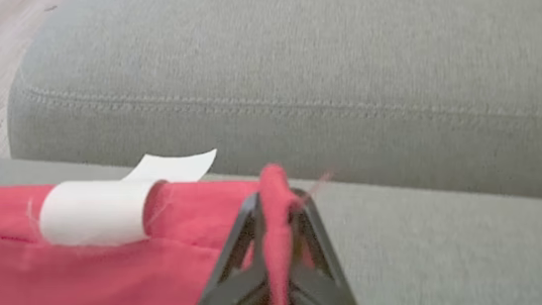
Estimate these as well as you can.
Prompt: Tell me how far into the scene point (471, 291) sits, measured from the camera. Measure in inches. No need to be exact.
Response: ~8in

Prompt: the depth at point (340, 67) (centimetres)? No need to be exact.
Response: ~39cm

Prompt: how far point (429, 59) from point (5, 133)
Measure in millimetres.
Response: ~794mm

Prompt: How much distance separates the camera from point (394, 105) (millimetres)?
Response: ~373mm

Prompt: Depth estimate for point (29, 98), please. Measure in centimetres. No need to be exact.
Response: ~42cm

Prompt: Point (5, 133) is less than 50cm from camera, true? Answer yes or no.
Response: No

